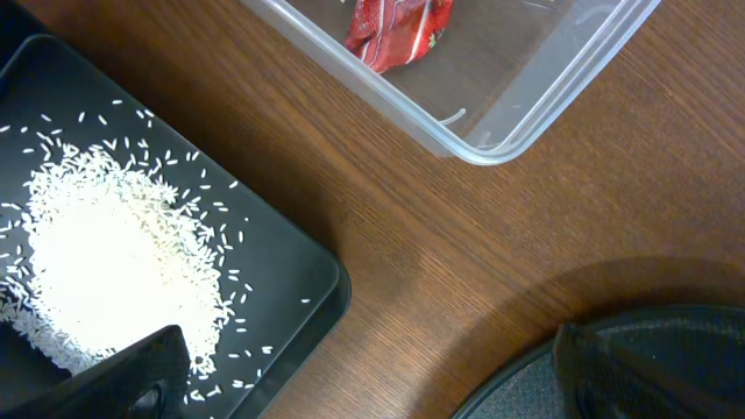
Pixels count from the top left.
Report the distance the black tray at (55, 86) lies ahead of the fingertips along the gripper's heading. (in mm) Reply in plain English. In the pointing direction, the distance still to close between the jaws and the black tray at (55, 86) is 175 millimeters.
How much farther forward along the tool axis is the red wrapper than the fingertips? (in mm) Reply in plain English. Ignoring sideways offset, the red wrapper is ahead of the fingertips along the tool axis by 169 millimeters.
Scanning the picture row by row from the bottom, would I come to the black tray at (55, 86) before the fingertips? No.
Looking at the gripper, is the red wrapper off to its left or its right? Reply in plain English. The lateral correction needed for the red wrapper is to the right.
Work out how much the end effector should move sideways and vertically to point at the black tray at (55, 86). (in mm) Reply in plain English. The sideways and vertical offset from the gripper's axis to the black tray at (55, 86) is 201 millimeters to the left and 39 millimeters up.
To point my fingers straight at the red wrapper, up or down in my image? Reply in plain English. Aiming the end effector at the red wrapper requires, in the camera image, a move up.
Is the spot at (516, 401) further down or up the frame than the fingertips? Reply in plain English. The spot at (516, 401) is further down in the frame.
